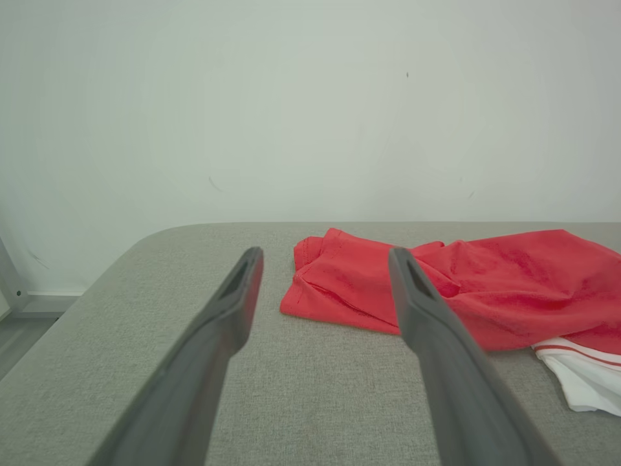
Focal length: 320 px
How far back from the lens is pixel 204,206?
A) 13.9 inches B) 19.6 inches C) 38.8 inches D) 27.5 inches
D)

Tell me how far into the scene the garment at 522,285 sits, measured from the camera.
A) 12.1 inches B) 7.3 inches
A)

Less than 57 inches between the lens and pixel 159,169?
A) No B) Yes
B)

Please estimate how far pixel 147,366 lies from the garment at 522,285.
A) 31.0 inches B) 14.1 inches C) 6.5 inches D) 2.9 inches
B)

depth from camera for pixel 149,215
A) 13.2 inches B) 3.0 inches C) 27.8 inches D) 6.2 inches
C)

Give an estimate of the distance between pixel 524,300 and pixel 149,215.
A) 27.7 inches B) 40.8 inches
A)

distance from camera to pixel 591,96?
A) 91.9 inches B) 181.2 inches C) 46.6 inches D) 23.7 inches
D)

